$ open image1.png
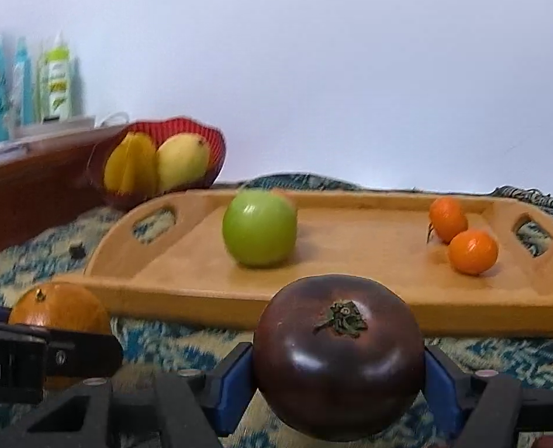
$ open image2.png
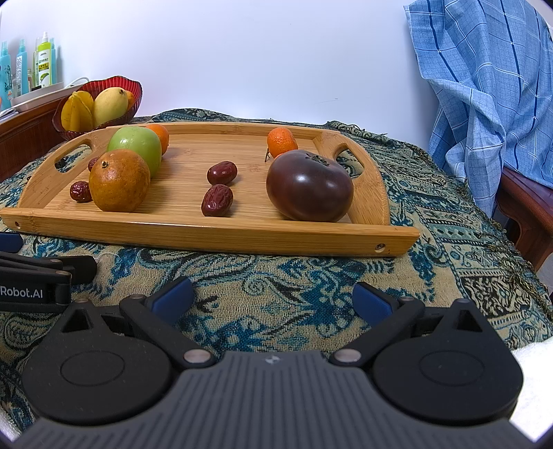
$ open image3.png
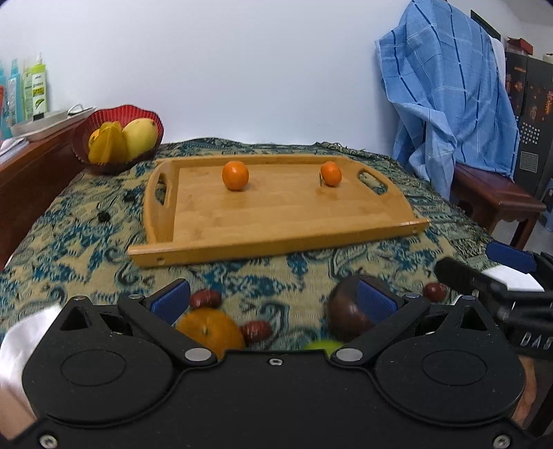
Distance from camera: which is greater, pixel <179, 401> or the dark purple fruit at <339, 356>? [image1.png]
dark purple fruit at <339, 356>
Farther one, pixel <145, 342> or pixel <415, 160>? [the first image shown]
pixel <415, 160>
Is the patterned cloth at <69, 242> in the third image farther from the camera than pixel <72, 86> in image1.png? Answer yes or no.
No.
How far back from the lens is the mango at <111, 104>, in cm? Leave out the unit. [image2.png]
39.2
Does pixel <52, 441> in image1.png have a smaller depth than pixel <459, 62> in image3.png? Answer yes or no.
Yes.
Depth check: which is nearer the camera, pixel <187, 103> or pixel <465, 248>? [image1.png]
pixel <465, 248>
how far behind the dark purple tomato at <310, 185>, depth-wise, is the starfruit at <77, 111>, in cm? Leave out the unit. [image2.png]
18.7
